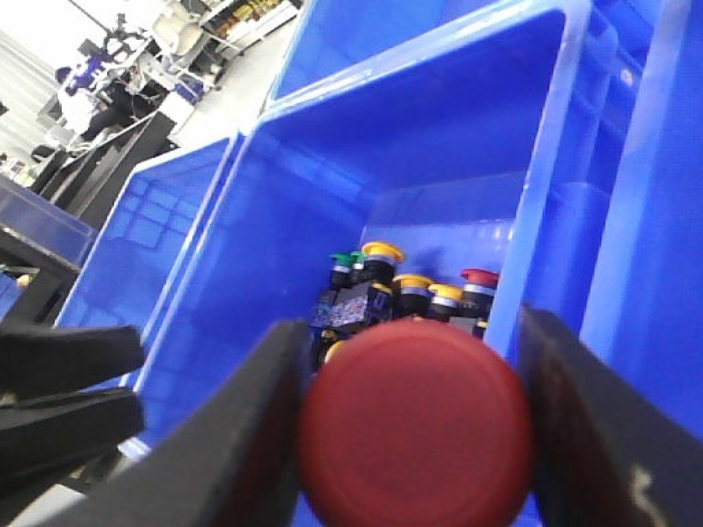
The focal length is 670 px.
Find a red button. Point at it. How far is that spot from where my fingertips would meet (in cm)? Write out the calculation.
Where the fingertips would meet: pixel (418, 367), depth ≈ 11.7 cm
Red button: pixel (415, 431), depth ≈ 9.9 cm
Forward = object depth - fingertip depth = 9.9 - 11.7 = -1.8 cm
Right of the fingertips ≈ -0.1 cm
Down from the fingertips ≈ 0.4 cm
Distance = √(forward² + right² + down²) = √((-1.8)² + (-0.1)² + 0.4²) = 1.8 cm
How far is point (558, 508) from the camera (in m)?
0.095
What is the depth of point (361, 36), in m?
0.770
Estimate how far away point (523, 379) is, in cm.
10.9
